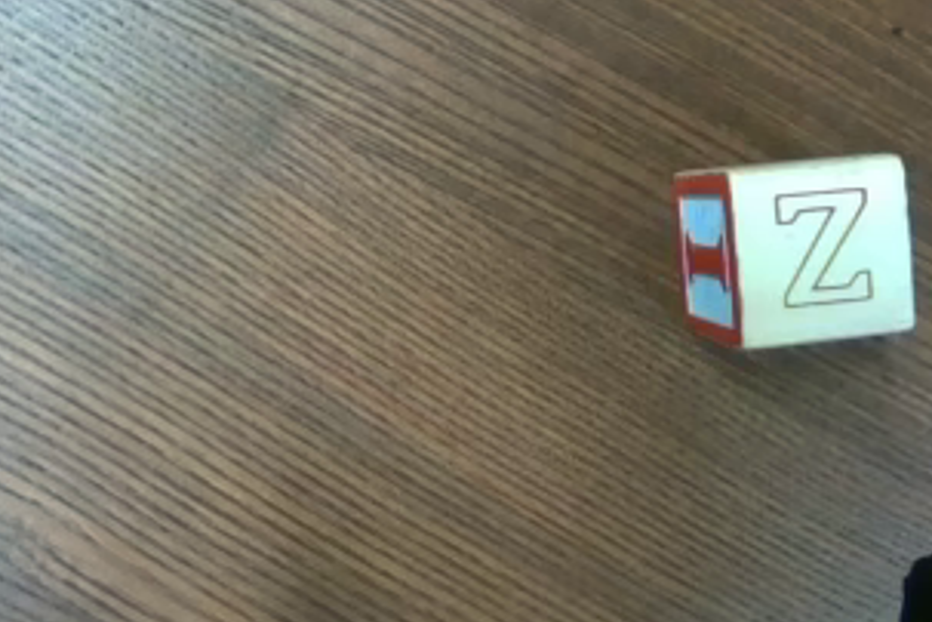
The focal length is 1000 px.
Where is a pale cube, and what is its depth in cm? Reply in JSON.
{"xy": [795, 226], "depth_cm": 16.3}
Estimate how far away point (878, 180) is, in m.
0.164
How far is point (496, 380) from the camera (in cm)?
19.1
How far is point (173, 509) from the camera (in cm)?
18.6
